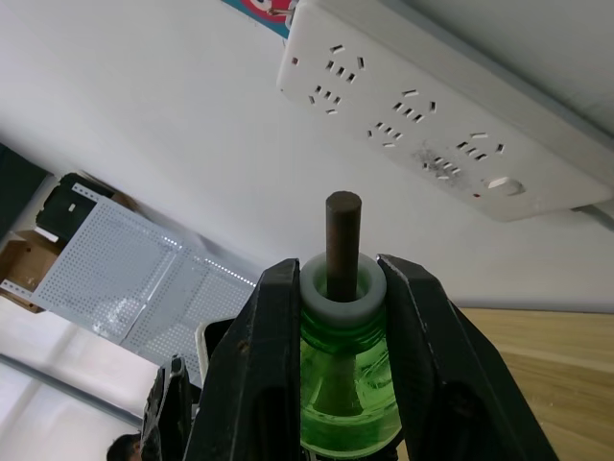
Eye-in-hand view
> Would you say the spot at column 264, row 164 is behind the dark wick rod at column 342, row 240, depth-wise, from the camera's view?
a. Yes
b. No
a
